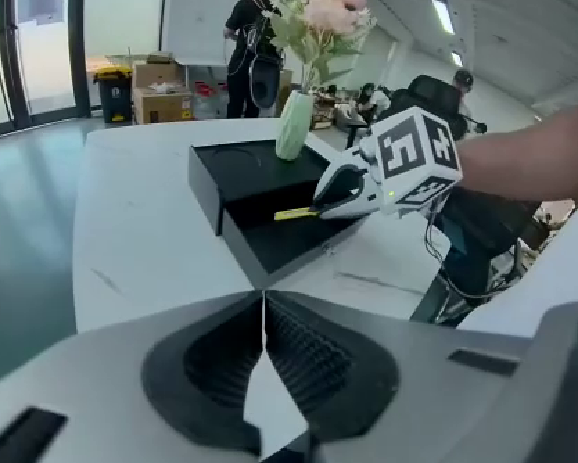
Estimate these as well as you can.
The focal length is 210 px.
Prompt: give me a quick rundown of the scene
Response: A white table holds a black open box with a compartment and a pale green vase of flowers. On the right, an arm is using a white device with black-and-white markers to hold a thin yellow item at the box. Behind it is a busy indoor room with people, chairs and cardboard boxes.

Prompt: What distance separates the person seen at <251, 45> from the camera? Measure in meters.
Response: 1.29 metres

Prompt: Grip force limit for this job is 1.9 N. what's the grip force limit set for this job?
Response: 1.9 N

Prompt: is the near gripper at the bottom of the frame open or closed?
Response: Closed, fingertips together

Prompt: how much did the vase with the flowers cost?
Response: Can't tell the vase's price from a photo.

